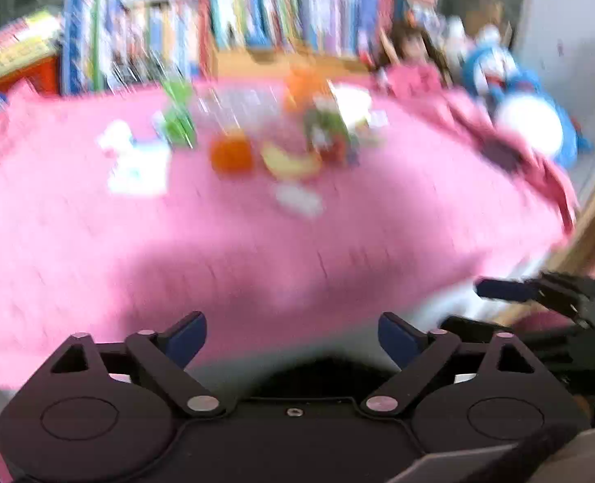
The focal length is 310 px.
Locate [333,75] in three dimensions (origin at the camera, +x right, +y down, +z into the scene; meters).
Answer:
(0.097, -0.442, 0.723)

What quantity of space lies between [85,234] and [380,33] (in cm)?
77.9

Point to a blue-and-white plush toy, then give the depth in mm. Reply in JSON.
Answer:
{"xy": [521, 102], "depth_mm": 432}

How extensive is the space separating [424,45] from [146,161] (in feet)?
2.33

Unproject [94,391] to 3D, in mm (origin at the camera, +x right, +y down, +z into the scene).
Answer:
(-48, 36, 54)

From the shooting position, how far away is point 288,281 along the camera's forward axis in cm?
22.1

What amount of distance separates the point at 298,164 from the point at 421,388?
0.28m

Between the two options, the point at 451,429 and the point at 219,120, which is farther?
the point at 219,120

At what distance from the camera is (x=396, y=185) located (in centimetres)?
33.8

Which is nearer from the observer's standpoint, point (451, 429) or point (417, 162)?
point (451, 429)

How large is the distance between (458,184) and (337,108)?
0.673ft

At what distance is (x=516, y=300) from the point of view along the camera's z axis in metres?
0.20

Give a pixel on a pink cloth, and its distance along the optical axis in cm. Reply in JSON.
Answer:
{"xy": [255, 237], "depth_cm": 24.2}

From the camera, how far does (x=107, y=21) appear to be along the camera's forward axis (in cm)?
44.8

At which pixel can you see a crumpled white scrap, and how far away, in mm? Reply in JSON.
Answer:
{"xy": [298, 200], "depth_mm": 288}

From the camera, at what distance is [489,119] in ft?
1.55

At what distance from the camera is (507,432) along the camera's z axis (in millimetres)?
41

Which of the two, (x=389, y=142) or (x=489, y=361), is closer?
(x=489, y=361)

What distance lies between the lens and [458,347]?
0.08 metres

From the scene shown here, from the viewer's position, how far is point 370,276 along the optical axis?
24.7 centimetres
